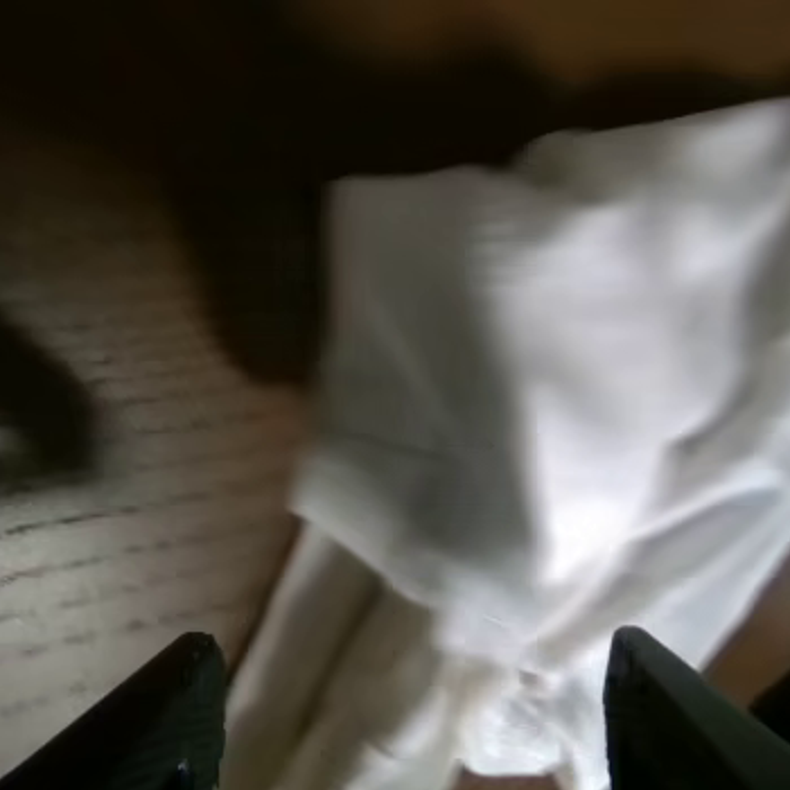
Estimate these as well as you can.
From the gripper's perspective, how far above or below its aim is the white fabric located at x=606, y=290?
0.042 m up relative to the gripper axis.
Measured only along the gripper's pointing direction, how far away from the fingertips is the white fabric located at x=606, y=290?
That'd be 0.029 m.
Would you say the white fabric located at x=606, y=290 is left or right of the gripper?
right
